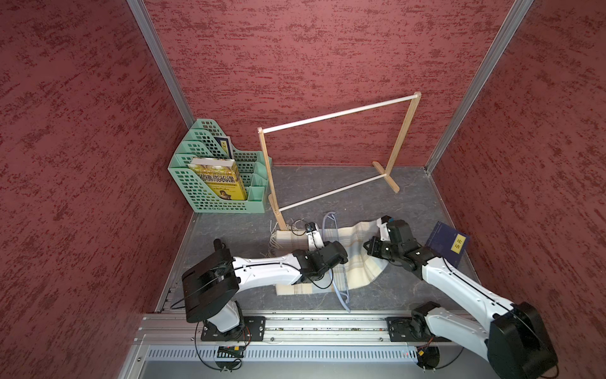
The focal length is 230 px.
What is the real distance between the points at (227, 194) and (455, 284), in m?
0.853
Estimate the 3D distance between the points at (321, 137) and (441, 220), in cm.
67.2
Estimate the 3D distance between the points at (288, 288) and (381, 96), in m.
0.845
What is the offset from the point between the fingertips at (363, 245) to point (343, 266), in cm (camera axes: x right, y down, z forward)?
-7.4, 8.4, 1.3
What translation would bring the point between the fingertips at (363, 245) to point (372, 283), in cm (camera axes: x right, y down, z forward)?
2.7, 13.0, -2.9
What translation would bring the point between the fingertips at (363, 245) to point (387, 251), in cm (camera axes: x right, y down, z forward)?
4.4, -1.5, -13.5
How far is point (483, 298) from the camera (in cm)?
46.5
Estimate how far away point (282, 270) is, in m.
0.538
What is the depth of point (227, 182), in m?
0.920
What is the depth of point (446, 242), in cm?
95.5
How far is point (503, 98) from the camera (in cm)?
79.7
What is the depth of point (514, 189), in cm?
75.7
